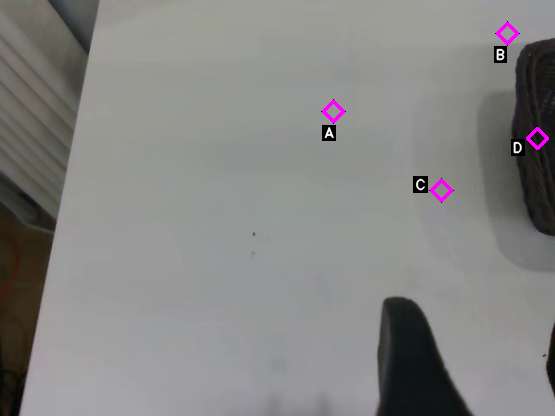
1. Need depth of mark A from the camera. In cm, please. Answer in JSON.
{"value_cm": 59.5}
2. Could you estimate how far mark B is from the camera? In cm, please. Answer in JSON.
{"value_cm": 61.2}
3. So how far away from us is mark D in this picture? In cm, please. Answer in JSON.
{"value_cm": 47.1}
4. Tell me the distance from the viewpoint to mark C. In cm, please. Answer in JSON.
{"value_cm": 55.4}
